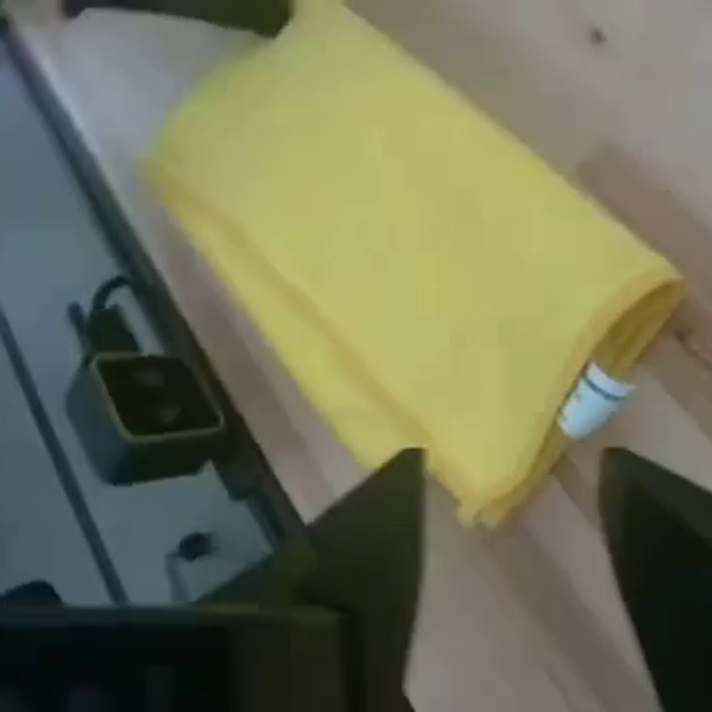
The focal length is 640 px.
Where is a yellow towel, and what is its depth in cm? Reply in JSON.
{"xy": [434, 275], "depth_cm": 20.6}
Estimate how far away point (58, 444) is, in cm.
172.7
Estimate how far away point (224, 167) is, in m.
0.249
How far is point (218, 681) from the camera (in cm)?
3.5
